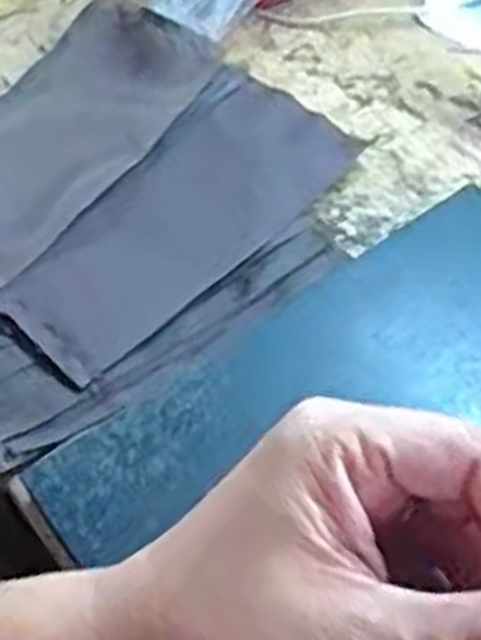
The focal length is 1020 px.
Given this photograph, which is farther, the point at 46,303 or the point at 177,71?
the point at 177,71

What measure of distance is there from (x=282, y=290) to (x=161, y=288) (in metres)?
0.069

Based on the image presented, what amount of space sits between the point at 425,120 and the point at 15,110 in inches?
10.54

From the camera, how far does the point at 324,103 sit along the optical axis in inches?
26.82

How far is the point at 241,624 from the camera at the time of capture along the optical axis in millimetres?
241

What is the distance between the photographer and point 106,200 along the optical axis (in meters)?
0.621

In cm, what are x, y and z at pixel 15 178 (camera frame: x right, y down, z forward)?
(-13.9, -8.8, 62.3)

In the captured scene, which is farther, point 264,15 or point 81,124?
point 264,15

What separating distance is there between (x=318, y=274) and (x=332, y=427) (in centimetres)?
33.2

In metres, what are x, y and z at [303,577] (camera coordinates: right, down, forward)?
(0.014, 0.059, 0.239)

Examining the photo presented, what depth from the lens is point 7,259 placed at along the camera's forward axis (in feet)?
1.946

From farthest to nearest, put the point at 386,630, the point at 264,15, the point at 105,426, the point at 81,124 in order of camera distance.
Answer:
the point at 264,15 > the point at 81,124 > the point at 105,426 > the point at 386,630

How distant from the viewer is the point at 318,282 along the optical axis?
57.1 centimetres

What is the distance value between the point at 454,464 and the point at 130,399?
311 millimetres

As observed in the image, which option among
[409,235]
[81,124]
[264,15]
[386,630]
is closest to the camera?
[386,630]

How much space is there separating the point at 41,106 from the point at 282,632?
49.4 centimetres

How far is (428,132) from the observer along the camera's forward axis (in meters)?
0.652

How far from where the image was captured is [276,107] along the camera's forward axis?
656 millimetres

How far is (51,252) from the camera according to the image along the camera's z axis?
596 mm

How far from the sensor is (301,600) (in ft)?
0.779

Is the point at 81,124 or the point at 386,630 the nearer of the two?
the point at 386,630

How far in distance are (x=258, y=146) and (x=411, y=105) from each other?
11.3 centimetres

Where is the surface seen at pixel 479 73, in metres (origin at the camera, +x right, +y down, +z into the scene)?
(0.162, -0.167, 0.685)
